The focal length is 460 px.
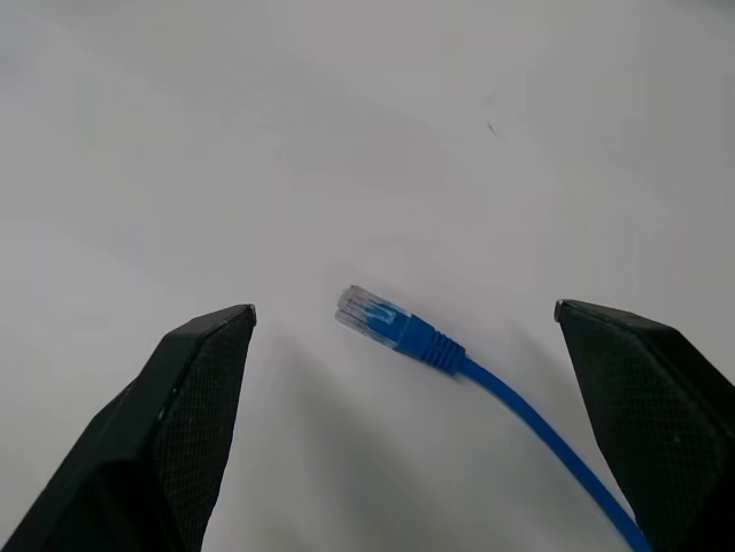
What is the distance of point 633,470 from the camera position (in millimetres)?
73

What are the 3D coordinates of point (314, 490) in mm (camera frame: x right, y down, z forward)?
(-14, 60, 126)

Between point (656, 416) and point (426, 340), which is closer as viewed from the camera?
point (656, 416)

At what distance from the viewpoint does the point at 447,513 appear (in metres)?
0.132

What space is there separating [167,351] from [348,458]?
0.260ft

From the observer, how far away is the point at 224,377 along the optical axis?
8.1 centimetres

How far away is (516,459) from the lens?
138mm

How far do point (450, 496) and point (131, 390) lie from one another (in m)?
0.104

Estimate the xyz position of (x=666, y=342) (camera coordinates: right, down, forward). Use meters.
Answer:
(0.048, 0.011, 0.071)

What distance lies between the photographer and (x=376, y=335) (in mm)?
145

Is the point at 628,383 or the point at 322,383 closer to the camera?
the point at 628,383

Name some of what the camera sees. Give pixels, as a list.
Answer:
- cable (396,329)

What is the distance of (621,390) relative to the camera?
0.076 metres

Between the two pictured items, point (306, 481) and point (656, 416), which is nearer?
point (656, 416)

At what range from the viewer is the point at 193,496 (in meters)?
0.067

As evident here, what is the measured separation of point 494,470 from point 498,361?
0.110ft

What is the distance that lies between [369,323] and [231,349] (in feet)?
0.219

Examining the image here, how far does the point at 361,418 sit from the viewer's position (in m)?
0.138
